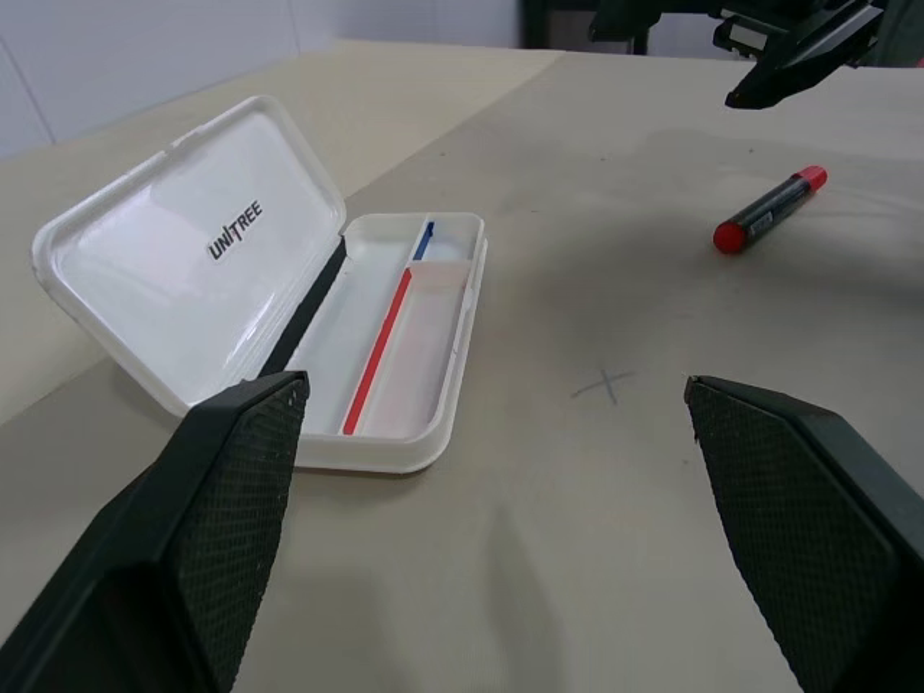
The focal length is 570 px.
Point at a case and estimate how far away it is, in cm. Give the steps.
Position in the image: (212, 267)
Edges: (104, 187), (458, 391)
Size in pixels = √((458 − 104)² + (391 − 187)²) = 409 px
Real size ≈ 14.7 cm
Distance = focal length × real size ÷ size in pixels = 570 × 14.7 ÷ 409 = 20.5 cm
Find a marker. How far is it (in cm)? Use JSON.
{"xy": [737, 234], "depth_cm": 31.3}
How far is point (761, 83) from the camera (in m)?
0.251
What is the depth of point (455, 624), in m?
0.168
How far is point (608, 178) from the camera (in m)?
0.419
